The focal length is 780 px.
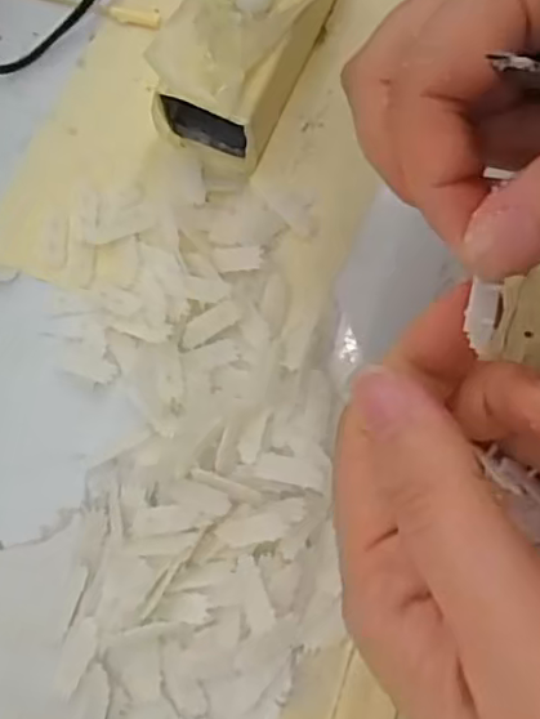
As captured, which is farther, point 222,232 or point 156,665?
point 222,232

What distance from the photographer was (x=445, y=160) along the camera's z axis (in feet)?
0.52

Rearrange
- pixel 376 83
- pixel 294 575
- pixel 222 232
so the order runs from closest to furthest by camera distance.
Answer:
pixel 376 83 < pixel 294 575 < pixel 222 232

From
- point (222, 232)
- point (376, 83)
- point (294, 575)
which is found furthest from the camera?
point (222, 232)

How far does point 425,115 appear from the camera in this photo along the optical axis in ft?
0.51

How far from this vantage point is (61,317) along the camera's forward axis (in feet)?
0.78

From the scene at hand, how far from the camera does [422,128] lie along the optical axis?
15.7 centimetres

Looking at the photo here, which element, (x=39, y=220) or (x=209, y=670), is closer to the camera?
(x=209, y=670)

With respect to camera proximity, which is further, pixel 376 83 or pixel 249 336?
pixel 249 336

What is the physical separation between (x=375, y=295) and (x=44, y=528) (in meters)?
0.12

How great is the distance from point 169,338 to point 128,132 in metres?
0.07

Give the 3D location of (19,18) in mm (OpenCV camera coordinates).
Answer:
(-87, -118, 260)

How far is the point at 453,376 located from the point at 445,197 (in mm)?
41

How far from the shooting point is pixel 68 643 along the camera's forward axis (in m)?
0.22

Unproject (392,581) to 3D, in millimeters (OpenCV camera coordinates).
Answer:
(25, 44, 166)

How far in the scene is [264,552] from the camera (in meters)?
0.22

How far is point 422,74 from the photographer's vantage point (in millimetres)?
153

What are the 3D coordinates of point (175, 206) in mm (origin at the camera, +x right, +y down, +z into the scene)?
(-29, -48, 240)

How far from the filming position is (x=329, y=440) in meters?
0.22

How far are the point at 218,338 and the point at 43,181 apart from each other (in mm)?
78

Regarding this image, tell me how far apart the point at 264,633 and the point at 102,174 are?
0.14 meters

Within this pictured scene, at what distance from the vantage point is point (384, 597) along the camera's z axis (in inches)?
6.58

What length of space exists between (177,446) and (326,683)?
2.81 inches
